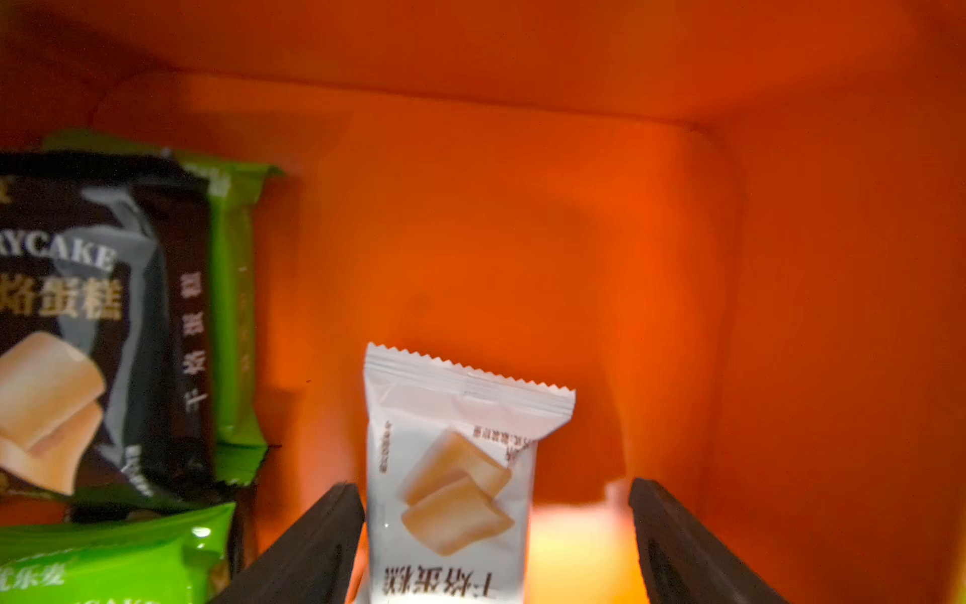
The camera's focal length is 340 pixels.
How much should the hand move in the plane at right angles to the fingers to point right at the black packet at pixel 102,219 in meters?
Left: 0.072 metres; up: 0.073 metres
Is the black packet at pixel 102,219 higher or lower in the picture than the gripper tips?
Higher
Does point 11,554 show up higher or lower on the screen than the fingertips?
Lower
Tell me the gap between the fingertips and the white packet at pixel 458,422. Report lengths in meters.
Roughly 0.026 metres
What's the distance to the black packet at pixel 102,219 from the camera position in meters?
Roughly 0.063 metres
